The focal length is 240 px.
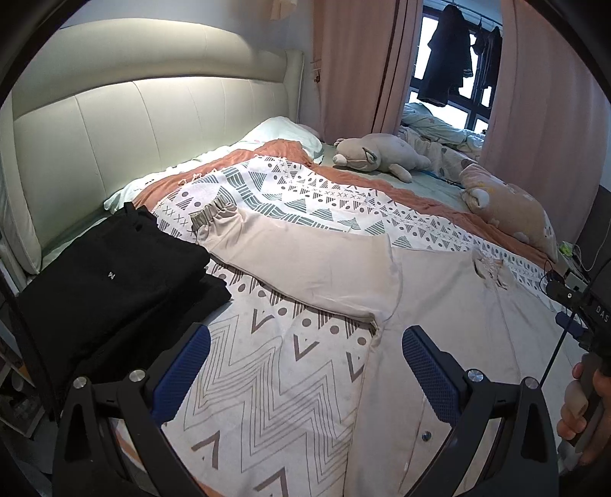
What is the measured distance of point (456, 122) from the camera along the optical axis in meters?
1.673

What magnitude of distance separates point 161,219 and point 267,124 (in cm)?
87.1

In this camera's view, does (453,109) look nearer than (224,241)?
No

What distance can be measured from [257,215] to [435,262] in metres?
0.445

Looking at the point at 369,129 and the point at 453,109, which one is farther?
the point at 453,109

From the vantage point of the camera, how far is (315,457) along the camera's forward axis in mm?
180

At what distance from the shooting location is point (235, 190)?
572mm

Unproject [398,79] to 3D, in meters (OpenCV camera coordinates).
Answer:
(0.571, -1.074, 1.033)

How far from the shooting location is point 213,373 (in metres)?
0.241

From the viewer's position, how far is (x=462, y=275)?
1.569 ft

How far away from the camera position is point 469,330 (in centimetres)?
34.8

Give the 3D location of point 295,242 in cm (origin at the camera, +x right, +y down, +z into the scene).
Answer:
(-1.7, -3.2, 49.6)

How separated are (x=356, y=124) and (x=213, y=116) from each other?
970mm

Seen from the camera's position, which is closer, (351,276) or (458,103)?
(351,276)

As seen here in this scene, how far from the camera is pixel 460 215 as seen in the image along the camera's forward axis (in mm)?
821

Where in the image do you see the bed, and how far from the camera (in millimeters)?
(267, 382), 244 millimeters

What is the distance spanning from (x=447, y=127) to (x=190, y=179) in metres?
1.706

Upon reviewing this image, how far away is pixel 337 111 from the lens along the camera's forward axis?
1342mm

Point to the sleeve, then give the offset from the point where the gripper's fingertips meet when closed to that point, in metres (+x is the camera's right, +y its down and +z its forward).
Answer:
(290, 263), offset (-0.024, -0.024, 0.307)
